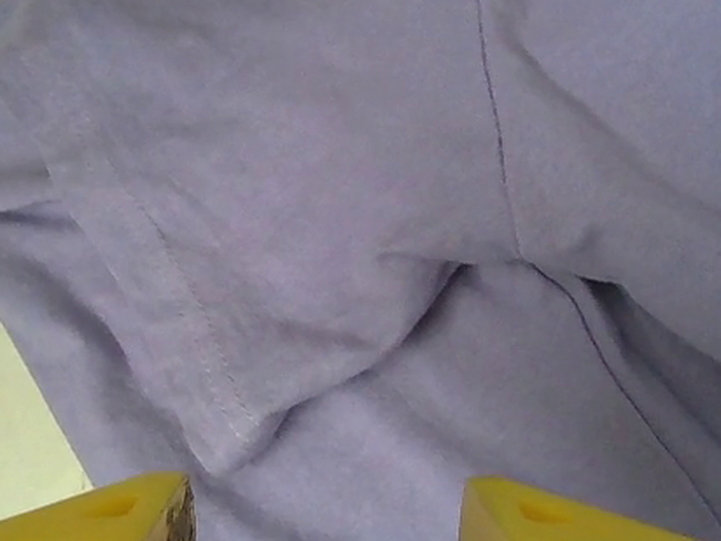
> Can you tell how far the spot at pixel (x=361, y=508) is from the camera, in cm?
16.5 cm
> How far back from the lens is the spot at pixel (x=697, y=112), in cm?
15.1 cm
> What's the distance from my viewpoint to the spot at pixel (x=434, y=447), in cm?
16.1 cm
> The spot at pixel (x=193, y=473) further away than the spot at pixel (x=606, y=298)? Yes or no?
Yes
> Tell me how far into the scene the spot at pixel (x=396, y=90) sits, measured from the camera. (Unit: cm)
18.3 cm
> Estimate the distance from the camera to the spot at pixel (x=648, y=251). (Unit: cm)
15.0 cm
> Distance, the spot at pixel (x=193, y=473) to the spot at pixel (x=396, y=90), in cm?
11.7 cm
> Quick check: how far is the spot at pixel (x=606, y=298) from the spot at pixel (x=697, y=112), in cm?
4.4 cm
